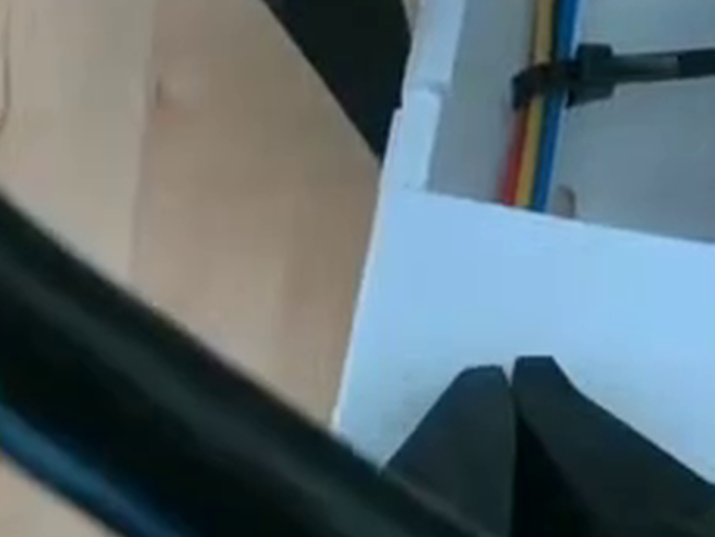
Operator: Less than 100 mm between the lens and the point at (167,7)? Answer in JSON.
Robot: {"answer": false}
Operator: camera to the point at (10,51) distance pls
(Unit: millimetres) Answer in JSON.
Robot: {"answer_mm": 142}
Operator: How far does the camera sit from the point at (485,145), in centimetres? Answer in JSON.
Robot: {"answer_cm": 12.2}
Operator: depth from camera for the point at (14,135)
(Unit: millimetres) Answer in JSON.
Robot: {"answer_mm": 140}
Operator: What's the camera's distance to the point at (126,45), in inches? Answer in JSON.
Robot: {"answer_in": 5.6}
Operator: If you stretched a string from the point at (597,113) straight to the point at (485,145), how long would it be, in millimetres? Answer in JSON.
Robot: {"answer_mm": 17}
